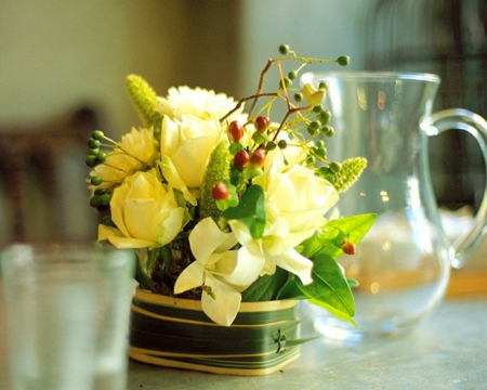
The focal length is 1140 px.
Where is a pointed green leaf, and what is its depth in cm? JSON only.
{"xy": [337, 235], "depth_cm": 92.4}
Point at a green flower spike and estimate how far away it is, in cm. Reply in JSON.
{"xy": [212, 179], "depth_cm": 86.9}
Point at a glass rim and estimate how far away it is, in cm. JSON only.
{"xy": [369, 76], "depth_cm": 102.9}
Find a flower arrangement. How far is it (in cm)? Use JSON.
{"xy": [229, 194], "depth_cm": 84.3}
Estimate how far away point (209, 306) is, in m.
0.87
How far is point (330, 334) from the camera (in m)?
1.04
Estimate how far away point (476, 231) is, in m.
1.08
